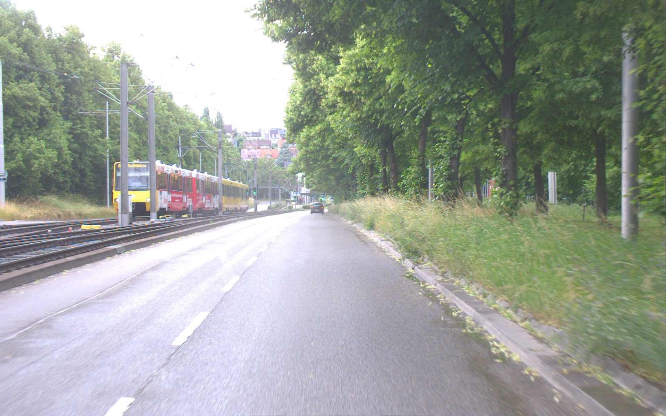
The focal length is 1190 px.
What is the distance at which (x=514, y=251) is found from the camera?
619 inches

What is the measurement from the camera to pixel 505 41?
24021mm

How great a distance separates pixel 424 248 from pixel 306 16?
16.8 ft

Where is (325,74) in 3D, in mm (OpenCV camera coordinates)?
(-240, -5424, 50056)

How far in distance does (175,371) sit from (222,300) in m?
6.47

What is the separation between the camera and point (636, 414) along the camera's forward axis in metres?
8.14

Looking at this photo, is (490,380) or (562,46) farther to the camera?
(562,46)

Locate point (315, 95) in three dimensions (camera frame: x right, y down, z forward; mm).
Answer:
(-649, -4684, 51548)

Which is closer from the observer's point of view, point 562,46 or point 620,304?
point 620,304

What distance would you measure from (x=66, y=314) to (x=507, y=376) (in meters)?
6.27

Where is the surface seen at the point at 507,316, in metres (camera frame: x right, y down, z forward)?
(2.02, 1.28, 13.60)

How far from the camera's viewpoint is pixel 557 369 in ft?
31.0

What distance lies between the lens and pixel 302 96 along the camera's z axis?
61957 mm

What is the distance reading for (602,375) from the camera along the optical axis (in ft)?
29.7

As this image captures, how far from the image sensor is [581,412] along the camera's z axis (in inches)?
322

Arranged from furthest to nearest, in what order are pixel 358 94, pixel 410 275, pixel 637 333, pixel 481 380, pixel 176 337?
pixel 358 94
pixel 410 275
pixel 176 337
pixel 481 380
pixel 637 333

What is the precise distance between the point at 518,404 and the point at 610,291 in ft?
3.56

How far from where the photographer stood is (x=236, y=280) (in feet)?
63.6

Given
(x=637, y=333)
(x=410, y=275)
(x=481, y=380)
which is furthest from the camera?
(x=410, y=275)

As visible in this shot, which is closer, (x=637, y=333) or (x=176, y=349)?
(x=637, y=333)

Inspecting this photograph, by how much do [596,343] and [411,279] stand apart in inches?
474

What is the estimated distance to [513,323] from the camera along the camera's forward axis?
12760mm

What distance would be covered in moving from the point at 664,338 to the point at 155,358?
15.4 ft
